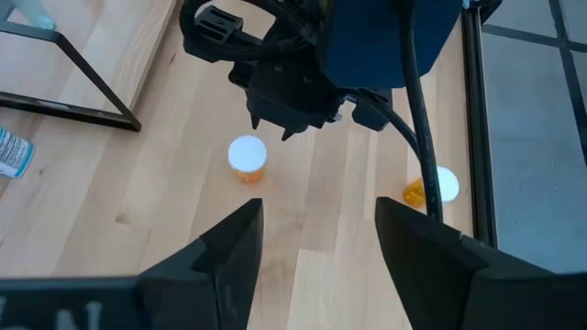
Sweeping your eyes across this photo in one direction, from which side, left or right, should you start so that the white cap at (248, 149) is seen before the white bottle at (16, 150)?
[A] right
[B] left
[A] right
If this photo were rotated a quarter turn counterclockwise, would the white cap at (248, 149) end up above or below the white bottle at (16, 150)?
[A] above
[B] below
[A] above
